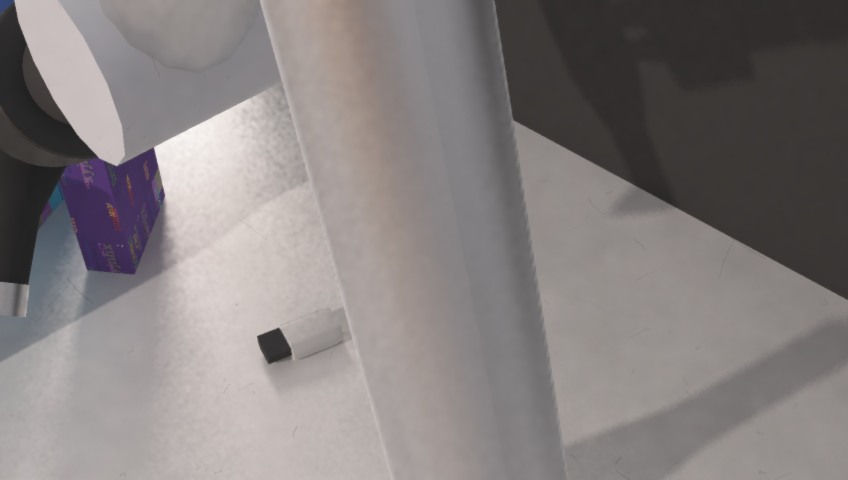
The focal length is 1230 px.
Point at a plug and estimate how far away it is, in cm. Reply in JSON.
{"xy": [301, 336], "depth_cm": 88.6}
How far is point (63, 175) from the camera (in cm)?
87.9
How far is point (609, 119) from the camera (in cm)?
98.8
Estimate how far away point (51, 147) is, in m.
0.557
